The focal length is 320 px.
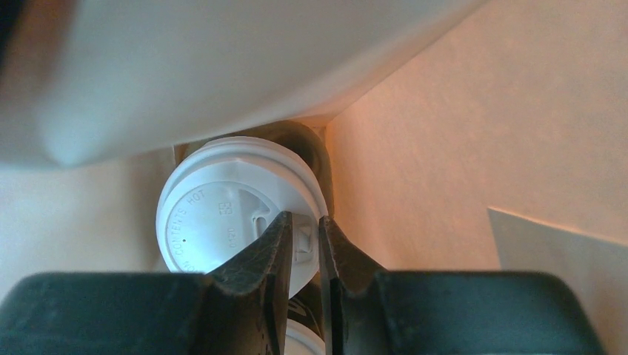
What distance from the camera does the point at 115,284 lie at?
34 mm

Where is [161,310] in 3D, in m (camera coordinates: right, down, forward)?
(-0.015, 0.013, 0.032)

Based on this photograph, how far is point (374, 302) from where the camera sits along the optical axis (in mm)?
40

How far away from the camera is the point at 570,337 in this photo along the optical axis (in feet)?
0.100

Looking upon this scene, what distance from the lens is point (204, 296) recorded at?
37 millimetres

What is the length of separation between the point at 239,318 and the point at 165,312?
19 mm

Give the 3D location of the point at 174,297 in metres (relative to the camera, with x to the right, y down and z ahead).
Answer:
(-0.014, 0.012, 0.033)

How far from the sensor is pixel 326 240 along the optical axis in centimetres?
10.8

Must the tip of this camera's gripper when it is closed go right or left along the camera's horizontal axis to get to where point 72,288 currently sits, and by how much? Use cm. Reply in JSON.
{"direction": "left", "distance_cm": 2.2}

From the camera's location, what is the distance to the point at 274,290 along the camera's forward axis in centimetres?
8.2

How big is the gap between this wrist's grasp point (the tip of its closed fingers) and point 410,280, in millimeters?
116

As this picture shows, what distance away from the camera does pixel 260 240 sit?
10.7 cm

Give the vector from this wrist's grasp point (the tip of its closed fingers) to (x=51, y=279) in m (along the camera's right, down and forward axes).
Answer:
(-0.025, -0.008, -0.115)

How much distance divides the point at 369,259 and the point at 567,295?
0.058 meters

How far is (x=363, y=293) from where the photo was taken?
0.137 feet

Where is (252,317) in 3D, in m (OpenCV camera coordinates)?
(-0.010, 0.023, 0.053)

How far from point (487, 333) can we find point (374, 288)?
0.042 feet

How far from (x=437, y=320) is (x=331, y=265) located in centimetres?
5.8

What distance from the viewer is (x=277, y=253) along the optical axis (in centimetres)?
9.7
